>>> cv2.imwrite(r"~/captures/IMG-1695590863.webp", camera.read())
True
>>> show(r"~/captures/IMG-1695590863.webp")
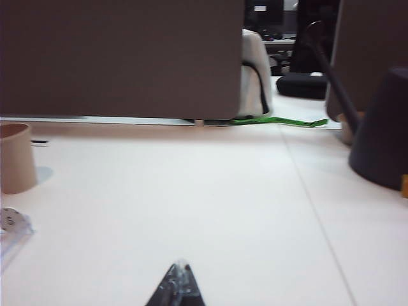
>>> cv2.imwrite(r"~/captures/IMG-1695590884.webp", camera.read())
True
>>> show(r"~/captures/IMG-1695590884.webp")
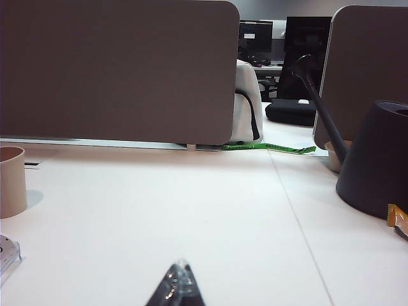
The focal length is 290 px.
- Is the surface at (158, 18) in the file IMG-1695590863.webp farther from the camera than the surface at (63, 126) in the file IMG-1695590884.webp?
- no
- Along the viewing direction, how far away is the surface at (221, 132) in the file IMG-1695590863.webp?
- approx. 68.1 centimetres
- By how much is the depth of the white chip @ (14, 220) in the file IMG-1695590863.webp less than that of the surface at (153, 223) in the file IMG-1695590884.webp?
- 7.8 centimetres
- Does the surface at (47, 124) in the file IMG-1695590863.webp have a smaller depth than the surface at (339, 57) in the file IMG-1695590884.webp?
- no
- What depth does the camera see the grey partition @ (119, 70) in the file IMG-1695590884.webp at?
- approx. 66.5 centimetres
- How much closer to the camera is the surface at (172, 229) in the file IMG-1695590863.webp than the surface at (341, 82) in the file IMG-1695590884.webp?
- 28.2 centimetres
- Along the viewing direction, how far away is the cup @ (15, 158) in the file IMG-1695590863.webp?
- approx. 42.8 centimetres
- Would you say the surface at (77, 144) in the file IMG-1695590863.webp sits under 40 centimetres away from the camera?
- no
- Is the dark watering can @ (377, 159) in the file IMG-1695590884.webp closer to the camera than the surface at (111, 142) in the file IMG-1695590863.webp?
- yes
